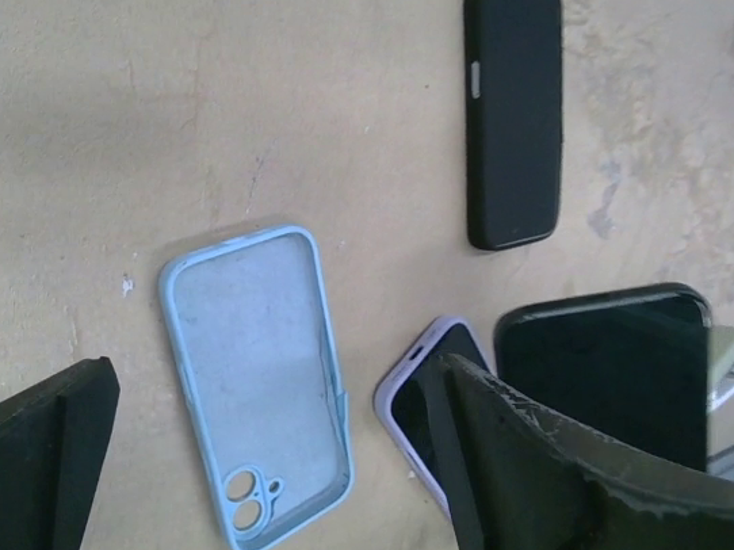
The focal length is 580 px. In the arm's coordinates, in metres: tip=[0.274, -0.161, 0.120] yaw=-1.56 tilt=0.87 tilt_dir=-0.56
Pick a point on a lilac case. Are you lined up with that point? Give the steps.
Lilac case: pixel (440, 325)
Going straight down, the gripper lands at: (139, 301)
Gap right in the picture: about 0.168 m
Gap up in the picture: about -0.029 m
Picture right, in the arm's axes = (cos(yaw), sin(yaw)) = (cos(-1.56), sin(-1.56)) = (0.011, -1.000)
Picture up, in the arm's axes = (-sin(yaw), cos(yaw)) = (1.000, 0.011)
Move = gap right * picture right + gap up * picture up = 0.168 * (0.011, -1.000) + (-0.029) * (1.000, 0.011) = (-0.027, -0.168) m
Goal = tip + move = (0.274, -0.161) + (-0.027, -0.168) = (0.247, -0.329) m
Distance to move = sqrt((-0.027)^2 + (-0.168)^2) = 0.170 m
Lined up (within 0.02 m)? 0.170 >= 0.02, so no
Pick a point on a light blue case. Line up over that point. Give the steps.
Light blue case: pixel (241, 287)
Going straight down, the gripper lands at: (139, 301)
Gap right in the picture: about 0.046 m
Gap up in the picture: about 0.002 m
Picture right, in the arm's axes = (cos(yaw), sin(yaw)) = (cos(-1.56), sin(-1.56)) = (0.011, -1.000)
Picture up, in the arm's axes = (-sin(yaw), cos(yaw)) = (1.000, 0.011)
Move = gap right * picture right + gap up * picture up = 0.046 * (0.011, -1.000) + 0.002 * (1.000, 0.011) = (0.003, -0.046) m
Goal = tip + move = (0.274, -0.161) + (0.003, -0.046) = (0.277, -0.207) m
Distance to move = sqrt(0.003^2 + (-0.046)^2) = 0.046 m
Lined up already (within 0.02 m)? 0.046 >= 0.02, so no
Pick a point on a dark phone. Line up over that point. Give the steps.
Dark phone: pixel (412, 430)
Going straight down, the gripper lands at: (139, 301)
Gap right in the picture: about 0.147 m
Gap up in the picture: about -0.085 m
Picture right, in the arm's axes = (cos(yaw), sin(yaw)) = (cos(-1.56), sin(-1.56)) = (0.011, -1.000)
Picture up, in the arm's axes = (-sin(yaw), cos(yaw)) = (1.000, 0.011)
Move = gap right * picture right + gap up * picture up = 0.147 * (0.011, -1.000) + (-0.085) * (1.000, 0.011) = (-0.083, -0.148) m
Goal = tip + move = (0.274, -0.161) + (-0.083, -0.148) = (0.191, -0.309) m
Distance to move = sqrt((-0.083)^2 + (-0.148)^2) = 0.170 m
Lined up already (within 0.02 m)? 0.170 >= 0.02, so no
